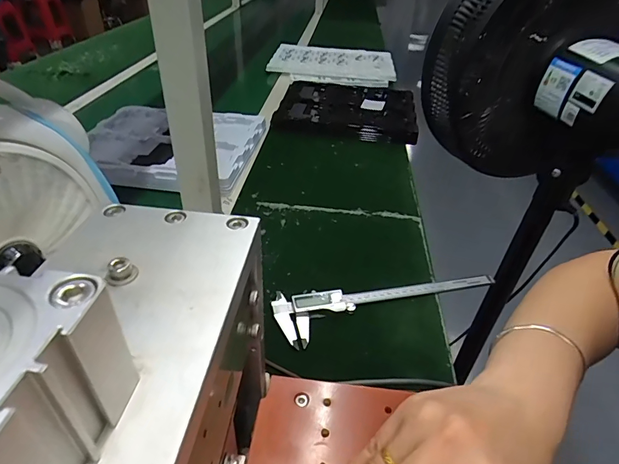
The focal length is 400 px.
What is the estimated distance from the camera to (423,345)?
438mm

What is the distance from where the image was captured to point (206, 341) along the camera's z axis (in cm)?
13.3

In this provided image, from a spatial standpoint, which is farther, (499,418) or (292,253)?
(292,253)

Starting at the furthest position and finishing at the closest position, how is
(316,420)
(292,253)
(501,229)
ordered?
(501,229)
(292,253)
(316,420)

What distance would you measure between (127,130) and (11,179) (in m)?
0.517

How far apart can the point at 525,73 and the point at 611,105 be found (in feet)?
0.484

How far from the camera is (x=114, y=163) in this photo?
66.5 centimetres

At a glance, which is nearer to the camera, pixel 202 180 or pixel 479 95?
pixel 202 180

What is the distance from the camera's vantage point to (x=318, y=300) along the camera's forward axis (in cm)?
46.4

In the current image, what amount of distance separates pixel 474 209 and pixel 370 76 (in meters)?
0.519

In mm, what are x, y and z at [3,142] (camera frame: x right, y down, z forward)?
(-221, -65, 288)

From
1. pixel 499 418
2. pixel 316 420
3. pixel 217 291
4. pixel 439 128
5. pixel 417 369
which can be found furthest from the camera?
pixel 439 128

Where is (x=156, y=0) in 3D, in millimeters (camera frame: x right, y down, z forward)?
(-146, -221, 379)

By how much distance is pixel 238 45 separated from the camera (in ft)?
7.594

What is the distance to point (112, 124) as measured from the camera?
2.615ft

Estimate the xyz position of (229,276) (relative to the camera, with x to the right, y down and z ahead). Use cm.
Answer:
(-3.2, 1.8, 15.9)

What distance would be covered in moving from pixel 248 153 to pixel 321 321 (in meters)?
0.391

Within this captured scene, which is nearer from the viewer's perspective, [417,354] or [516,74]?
[417,354]

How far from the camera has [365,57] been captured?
1.289m

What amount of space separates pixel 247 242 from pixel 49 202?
0.240 metres

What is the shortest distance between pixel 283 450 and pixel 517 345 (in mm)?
169

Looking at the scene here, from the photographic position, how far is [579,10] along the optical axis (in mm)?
505

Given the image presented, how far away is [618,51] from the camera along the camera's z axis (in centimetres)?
46.9
